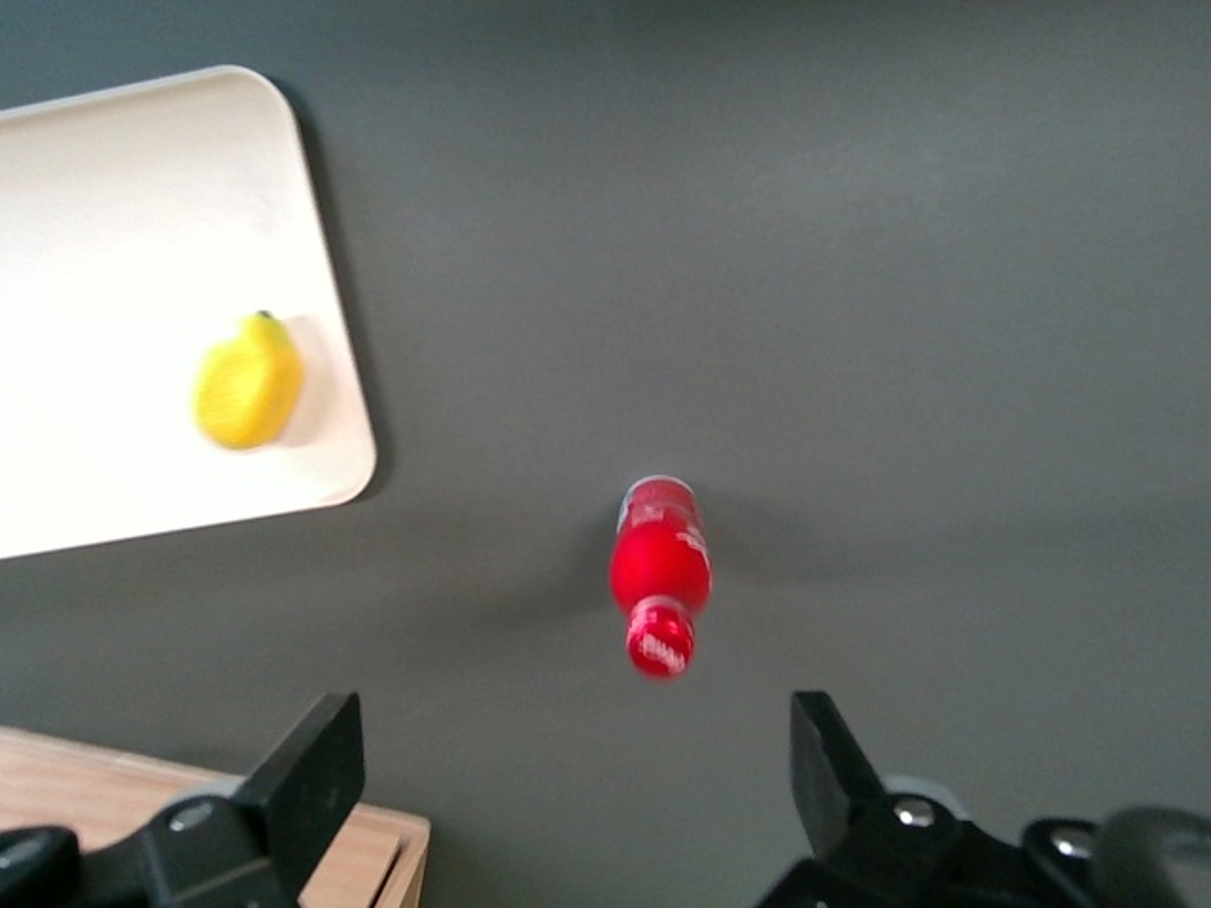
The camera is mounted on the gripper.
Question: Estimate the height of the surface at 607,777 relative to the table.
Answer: 0.0 cm.

